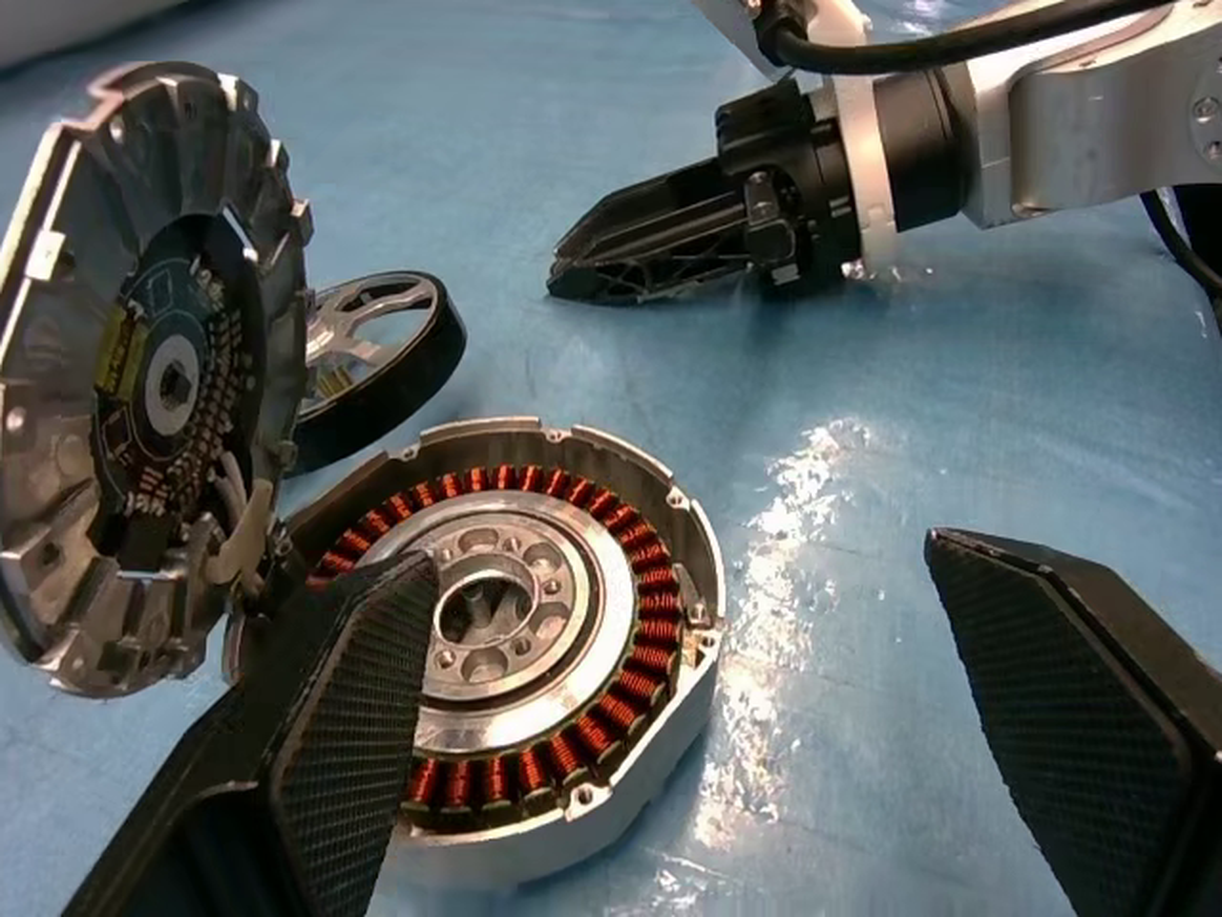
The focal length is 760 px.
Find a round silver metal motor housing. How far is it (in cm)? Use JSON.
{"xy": [541, 619], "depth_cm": 13.9}
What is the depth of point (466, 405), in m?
0.23
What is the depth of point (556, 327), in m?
0.25
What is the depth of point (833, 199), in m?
0.21
